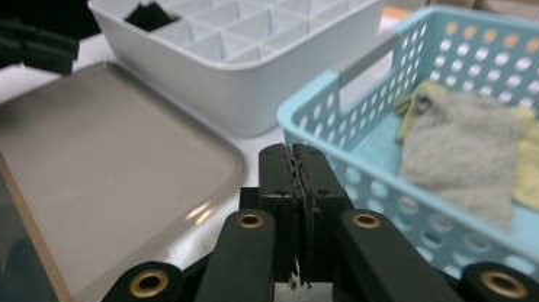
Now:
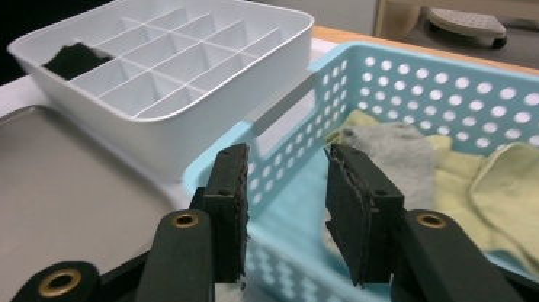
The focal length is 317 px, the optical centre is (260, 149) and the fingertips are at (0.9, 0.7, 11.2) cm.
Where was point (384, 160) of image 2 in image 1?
[463, 125]
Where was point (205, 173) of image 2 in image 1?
[298, 112]
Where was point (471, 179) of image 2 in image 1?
out of view
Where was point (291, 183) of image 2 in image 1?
[360, 144]
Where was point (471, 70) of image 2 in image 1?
out of view
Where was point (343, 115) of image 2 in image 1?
[413, 85]
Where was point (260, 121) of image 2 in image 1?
[345, 73]
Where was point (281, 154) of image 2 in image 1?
[356, 112]
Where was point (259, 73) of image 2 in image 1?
[333, 34]
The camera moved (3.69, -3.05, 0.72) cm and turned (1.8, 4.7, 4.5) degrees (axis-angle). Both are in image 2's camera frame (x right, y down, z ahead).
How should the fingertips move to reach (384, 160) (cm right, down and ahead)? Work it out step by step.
Same point in image 1: (463, 125)
Lens distortion: small
With the camera's turn undone = (463, 125) rotated by (-1.8, -4.7, -4.5) degrees = (426, 122)
Disparity in x = 426 - 384 = 42 px
Pixels from centre = 426 - 260 = 166 px
Depth = (focal length * move right - pixels from centre * move ahead) / disparity = (317 * 3.69 - 166 * 0.72) / 42 = (1169.73 - 119.52) / 42 = 1050.21 / 42 = 25.0 cm
Right of the camera = (x - centre x) * depth / focal length = (384 - 260) * 25.0 / 317 = 9.8 cm
Down from the camera = (y - centre y) * depth / focal length = (160 - 149) * 25.0 / 317 = 0.9 cm
Offset = (right, down, depth) - fingertips = (9.8, 0.9, 25.0) - (0.9, 0.7, 11.2) = (8.9, 0.2, 13.8) cm
Between the fingers? no
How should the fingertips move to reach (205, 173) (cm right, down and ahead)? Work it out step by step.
Same point in image 1: (298, 112)
Lens distortion: small
With the camera's turn undone = (298, 112) rotated by (-1.8, -4.7, -4.5) degrees = (269, 120)
Disparity in x = 269 - 205 = 64 px
Pixels from centre = 269 - 260 = 9 px
Depth = (focal length * move right - pixels from centre * move ahead) / disparity = (317 * 3.69 - 9 * 0.72) / 64 = (1169.73 - 6.48) / 64 = 1163.25 / 64 = 18.2 cm
Right of the camera = (x - centre x) * depth / focal length = (205 - 260) * 18.2 / 317 = -3.2 cm
Down from the camera = (y - centre y) * depth / focal length = (173 - 149) * 18.2 / 317 = 1.4 cm
Offset = (right, down, depth) - fingertips = (-3.2, 1.4, 18.2) - (0.9, 0.7, 11.2) = (-4.1, 0.7, 7.0) cm
Between the fingers? no
